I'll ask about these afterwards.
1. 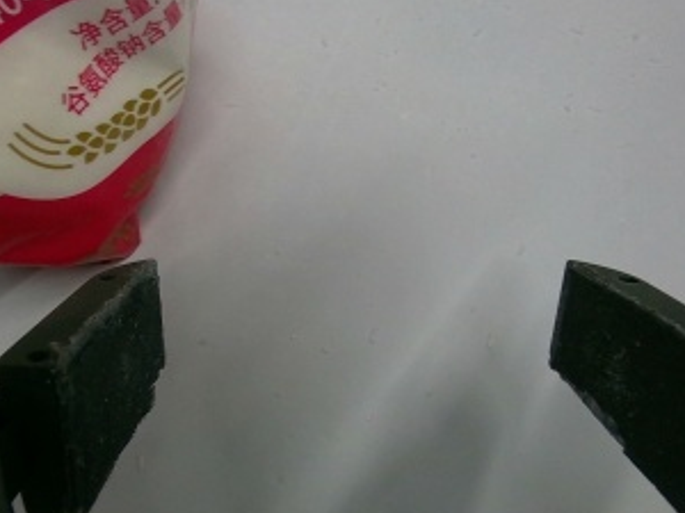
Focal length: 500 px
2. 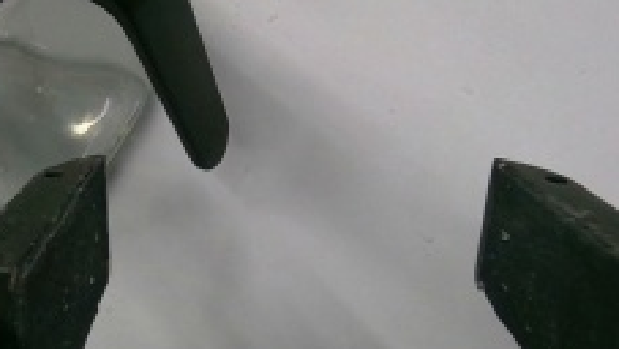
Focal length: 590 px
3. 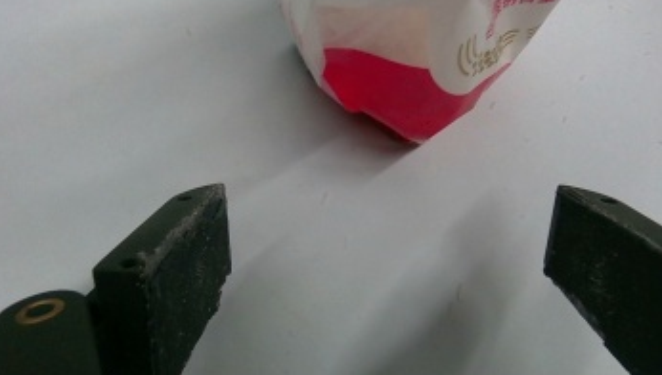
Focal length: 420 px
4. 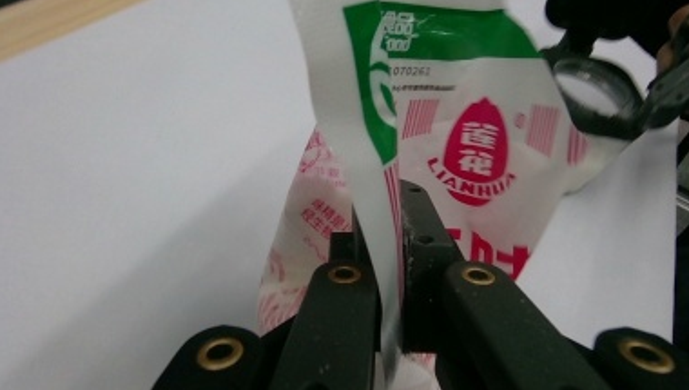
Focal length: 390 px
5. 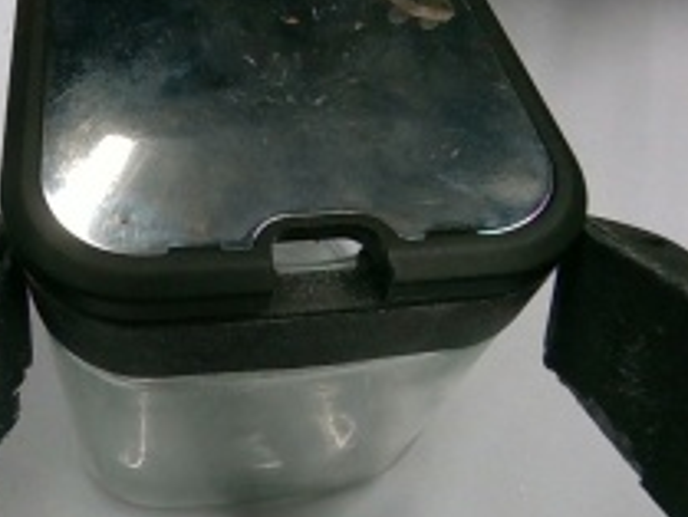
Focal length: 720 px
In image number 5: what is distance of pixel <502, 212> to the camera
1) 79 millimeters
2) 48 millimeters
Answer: 1) 79 millimeters
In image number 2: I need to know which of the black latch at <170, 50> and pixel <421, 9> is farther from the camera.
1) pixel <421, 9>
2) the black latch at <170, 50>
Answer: 1) pixel <421, 9>
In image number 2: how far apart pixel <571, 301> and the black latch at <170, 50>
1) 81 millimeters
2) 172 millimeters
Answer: 1) 81 millimeters
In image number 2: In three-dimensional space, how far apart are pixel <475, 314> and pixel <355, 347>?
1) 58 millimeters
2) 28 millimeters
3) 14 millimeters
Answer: 2) 28 millimeters
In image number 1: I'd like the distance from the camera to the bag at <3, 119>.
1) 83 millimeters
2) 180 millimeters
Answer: 1) 83 millimeters
